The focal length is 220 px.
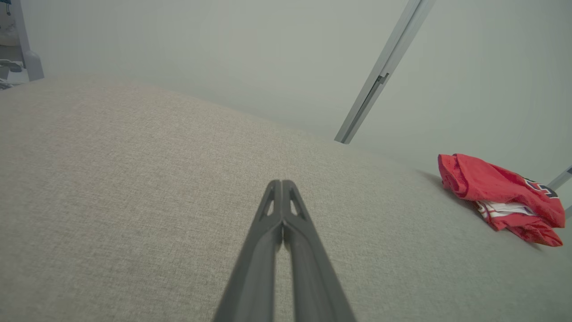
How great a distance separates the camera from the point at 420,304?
19.8 cm

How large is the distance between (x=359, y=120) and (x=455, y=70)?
0.321 metres

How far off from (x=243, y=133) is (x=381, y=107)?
56.9 centimetres

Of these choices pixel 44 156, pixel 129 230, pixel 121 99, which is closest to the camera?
pixel 129 230

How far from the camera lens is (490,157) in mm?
853

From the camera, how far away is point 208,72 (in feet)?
2.110

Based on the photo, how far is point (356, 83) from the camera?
68.5 centimetres

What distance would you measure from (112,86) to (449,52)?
0.845m

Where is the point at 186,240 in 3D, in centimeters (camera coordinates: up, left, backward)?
(-6.6, 7.7, -17.2)

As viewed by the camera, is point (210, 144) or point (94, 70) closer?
point (210, 144)

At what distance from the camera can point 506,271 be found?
28.1cm

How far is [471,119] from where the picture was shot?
2.494 ft

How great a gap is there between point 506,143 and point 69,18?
147.8 centimetres

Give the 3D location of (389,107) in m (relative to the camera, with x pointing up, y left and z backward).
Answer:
(0.166, -0.351, -0.736)

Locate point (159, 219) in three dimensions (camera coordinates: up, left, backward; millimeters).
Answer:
(-51, 102, -178)

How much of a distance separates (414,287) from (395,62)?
641 millimetres

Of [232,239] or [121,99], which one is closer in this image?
[232,239]

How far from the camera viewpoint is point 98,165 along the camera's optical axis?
201 millimetres

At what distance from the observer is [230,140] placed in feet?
1.011

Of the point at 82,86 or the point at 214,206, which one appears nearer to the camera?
the point at 214,206

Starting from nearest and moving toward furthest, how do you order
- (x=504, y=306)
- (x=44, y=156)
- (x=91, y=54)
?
(x=44, y=156)
(x=504, y=306)
(x=91, y=54)

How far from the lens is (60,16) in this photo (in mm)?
533

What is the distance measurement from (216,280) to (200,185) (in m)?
0.093
